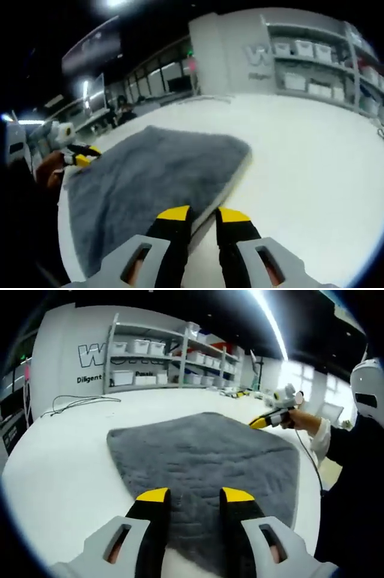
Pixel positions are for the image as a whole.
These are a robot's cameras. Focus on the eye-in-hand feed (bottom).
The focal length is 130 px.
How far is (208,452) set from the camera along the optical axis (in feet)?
0.699

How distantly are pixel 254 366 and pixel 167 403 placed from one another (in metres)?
1.809

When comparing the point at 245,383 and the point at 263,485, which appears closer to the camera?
the point at 263,485

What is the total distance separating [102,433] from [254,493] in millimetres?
325

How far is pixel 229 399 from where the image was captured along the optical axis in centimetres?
100.0

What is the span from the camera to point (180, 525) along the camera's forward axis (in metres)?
0.101

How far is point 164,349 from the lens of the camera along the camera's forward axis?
249.8 centimetres

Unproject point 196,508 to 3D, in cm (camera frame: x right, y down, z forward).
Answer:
(0.3, 7.9, 11.8)

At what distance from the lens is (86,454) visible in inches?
6.72

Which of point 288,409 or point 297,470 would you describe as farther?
point 288,409

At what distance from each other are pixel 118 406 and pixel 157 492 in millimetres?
503

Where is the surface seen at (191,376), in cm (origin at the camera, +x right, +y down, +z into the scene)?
(-8.5, -145.5, 297.4)

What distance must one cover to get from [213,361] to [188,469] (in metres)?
3.591

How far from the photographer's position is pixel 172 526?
99 mm

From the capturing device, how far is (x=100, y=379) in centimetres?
178.9

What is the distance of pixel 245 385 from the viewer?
197.11 inches

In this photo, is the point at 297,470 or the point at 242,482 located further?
the point at 297,470
